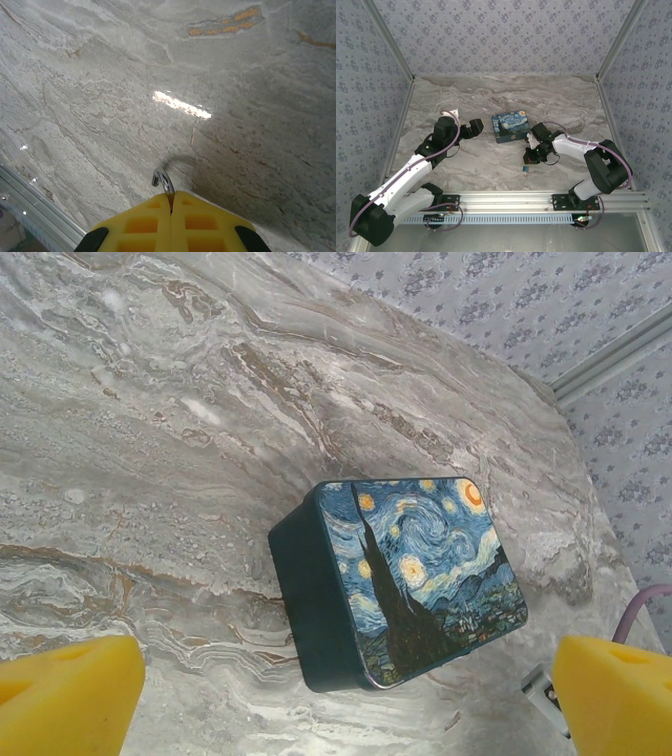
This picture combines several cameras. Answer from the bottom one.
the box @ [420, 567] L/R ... right
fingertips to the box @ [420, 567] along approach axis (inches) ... 6
